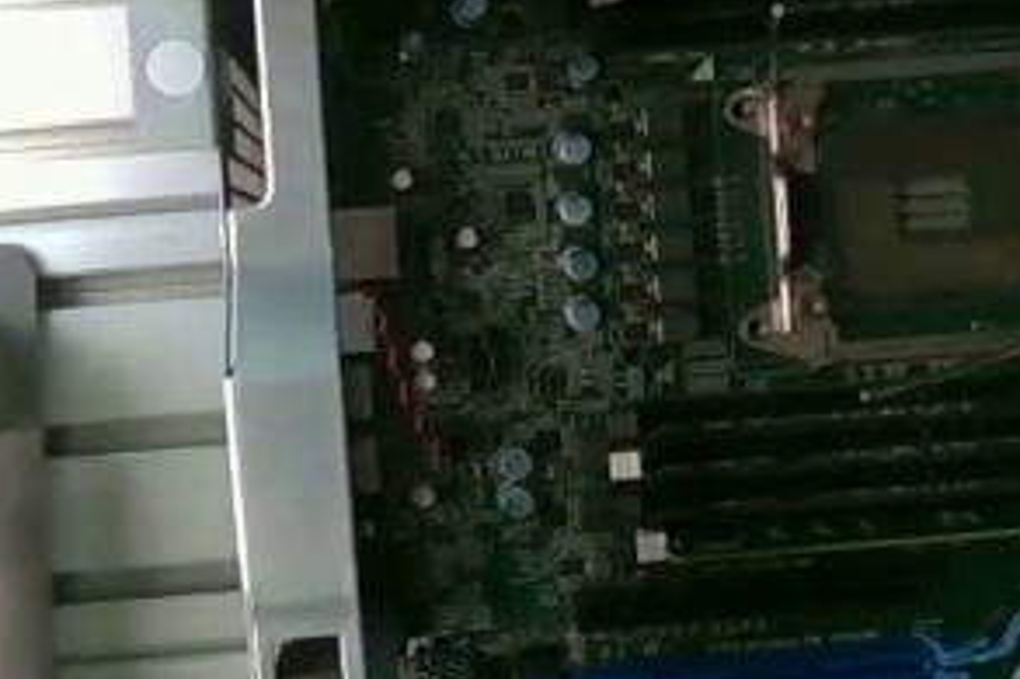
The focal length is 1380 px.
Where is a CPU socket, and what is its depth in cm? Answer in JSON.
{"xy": [927, 179], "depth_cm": 34.7}
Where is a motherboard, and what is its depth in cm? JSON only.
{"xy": [906, 276], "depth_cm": 34.8}
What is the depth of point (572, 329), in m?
0.348
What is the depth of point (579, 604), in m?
0.349
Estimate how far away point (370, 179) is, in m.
0.345
